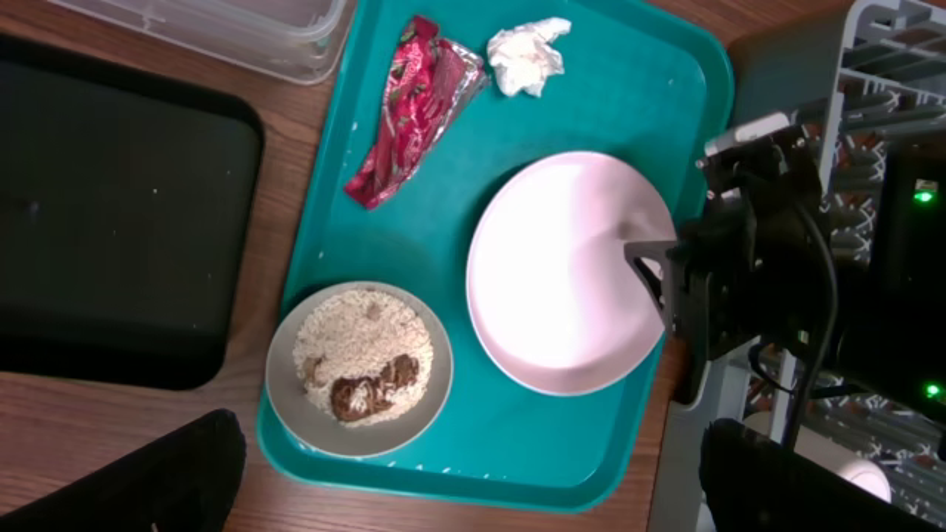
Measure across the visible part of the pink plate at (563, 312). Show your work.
True size ~ 19.2 cm
Opposite edges: (553, 394), (583, 152)
Size in the image = sqrt((583 - 553)**2 + (394 - 152)**2) = 244 px
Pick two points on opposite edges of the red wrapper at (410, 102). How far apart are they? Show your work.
True size ~ 12.5 cm
Opposite edges: (345, 190), (455, 43)
Size in the image = sqrt((455 - 345)**2 + (190 - 43)**2) = 184 px
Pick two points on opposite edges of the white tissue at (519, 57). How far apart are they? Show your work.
True size ~ 5.1 cm
Opposite edges: (488, 57), (560, 57)
Size in the image = 560 - 488 = 72 px
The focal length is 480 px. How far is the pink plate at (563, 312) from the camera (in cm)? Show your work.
Depth = focal length * true size / size in the image = 480 * 19.2 / 244 = 37.8 cm
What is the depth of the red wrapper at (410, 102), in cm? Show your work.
Depth = focal length * true size / size in the image = 480 * 12.5 / 184 = 32.6 cm
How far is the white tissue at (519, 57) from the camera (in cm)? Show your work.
Depth = focal length * true size / size in the image = 480 * 5.1 / 72 = 34.0 cm
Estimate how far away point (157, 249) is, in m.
0.318
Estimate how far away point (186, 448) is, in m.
0.077
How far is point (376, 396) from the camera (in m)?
0.336
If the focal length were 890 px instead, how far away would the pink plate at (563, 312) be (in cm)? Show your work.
Depth = focal length * true size / size in the image = 890 * 19.2 / 244 = 70.0 cm
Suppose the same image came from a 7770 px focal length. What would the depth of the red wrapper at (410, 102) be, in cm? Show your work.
Depth = focal length * true size / size in the image = 7770 * 12.5 / 184 = 527.9 cm
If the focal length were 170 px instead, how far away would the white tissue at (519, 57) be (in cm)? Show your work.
Depth = focal length * true size / size in the image = 170 * 5.1 / 72 = 12.0 cm
